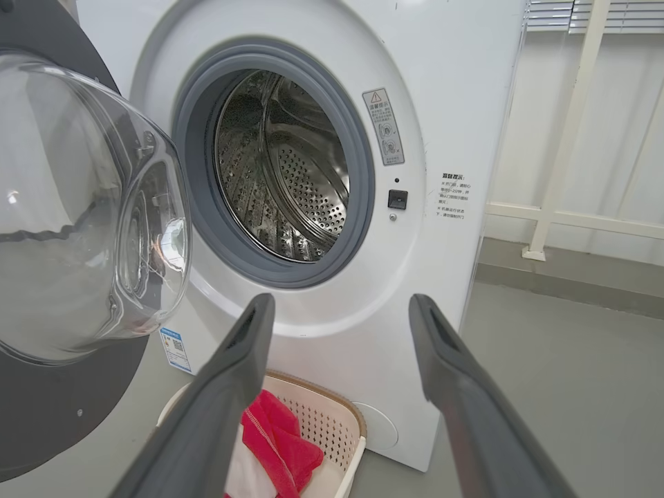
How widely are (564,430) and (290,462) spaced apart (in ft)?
1.80

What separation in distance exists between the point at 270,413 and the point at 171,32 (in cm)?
53.7

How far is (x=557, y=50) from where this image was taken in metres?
1.12

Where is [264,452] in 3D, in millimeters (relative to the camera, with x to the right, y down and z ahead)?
(-93, 277, 440)

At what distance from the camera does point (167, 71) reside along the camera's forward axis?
490 millimetres

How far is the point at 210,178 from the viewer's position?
0.60 meters

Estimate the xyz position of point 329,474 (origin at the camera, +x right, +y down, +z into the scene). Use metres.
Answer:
(-0.005, 0.373, 0.531)

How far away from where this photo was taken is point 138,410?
670mm

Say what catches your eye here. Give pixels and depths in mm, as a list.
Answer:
- white railing [566,140]: 1074 mm

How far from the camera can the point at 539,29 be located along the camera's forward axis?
111.5 centimetres

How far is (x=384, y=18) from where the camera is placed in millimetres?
336

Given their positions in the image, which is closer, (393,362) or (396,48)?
(396,48)

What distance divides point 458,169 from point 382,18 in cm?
16.1

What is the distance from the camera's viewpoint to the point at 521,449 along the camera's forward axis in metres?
0.06

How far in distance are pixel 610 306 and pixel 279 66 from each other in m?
1.19

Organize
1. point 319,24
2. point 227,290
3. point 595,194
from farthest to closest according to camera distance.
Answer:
point 595,194 → point 227,290 → point 319,24

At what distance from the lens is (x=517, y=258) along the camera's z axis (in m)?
1.22

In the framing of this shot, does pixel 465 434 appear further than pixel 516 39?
No
